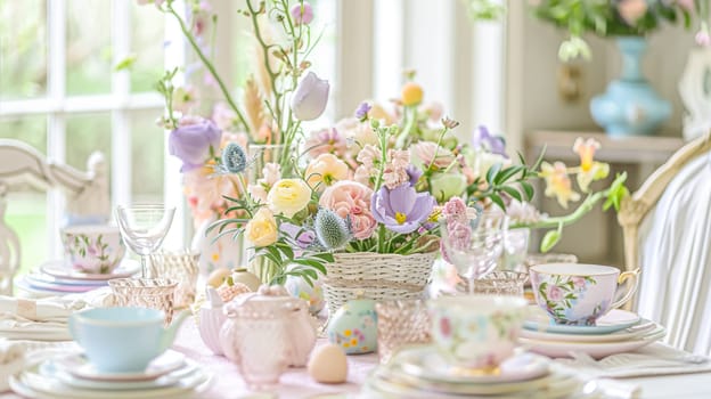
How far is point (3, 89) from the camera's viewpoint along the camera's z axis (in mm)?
3498

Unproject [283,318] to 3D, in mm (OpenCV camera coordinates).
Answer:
(-82, 135, 1283)

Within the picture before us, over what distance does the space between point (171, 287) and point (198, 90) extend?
1156mm

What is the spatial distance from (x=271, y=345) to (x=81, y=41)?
2.18m

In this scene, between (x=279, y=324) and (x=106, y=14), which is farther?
(x=106, y=14)

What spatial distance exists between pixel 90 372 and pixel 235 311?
20 centimetres

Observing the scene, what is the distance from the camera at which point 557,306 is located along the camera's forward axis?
1470 millimetres

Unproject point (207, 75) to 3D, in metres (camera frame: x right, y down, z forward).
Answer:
(-0.28, -0.23, 2.14)

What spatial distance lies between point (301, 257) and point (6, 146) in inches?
35.9

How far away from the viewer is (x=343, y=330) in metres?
1.44

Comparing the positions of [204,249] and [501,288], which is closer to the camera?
[501,288]

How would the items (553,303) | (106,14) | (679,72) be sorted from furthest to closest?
1. (679,72)
2. (106,14)
3. (553,303)

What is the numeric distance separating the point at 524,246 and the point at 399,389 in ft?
1.76

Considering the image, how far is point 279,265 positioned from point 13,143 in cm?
91

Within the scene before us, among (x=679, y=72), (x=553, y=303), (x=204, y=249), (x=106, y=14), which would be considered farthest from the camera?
(x=679, y=72)

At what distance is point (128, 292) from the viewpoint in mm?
1510

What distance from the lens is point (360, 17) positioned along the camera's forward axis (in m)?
3.13

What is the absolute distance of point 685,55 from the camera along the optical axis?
12.3ft

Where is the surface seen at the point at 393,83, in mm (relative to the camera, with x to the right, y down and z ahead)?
(114, -344, 3359)

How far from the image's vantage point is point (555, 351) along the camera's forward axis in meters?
1.42

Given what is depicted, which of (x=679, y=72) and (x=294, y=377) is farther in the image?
(x=679, y=72)

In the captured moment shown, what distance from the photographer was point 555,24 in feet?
12.0

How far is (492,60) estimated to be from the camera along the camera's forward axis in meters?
3.50
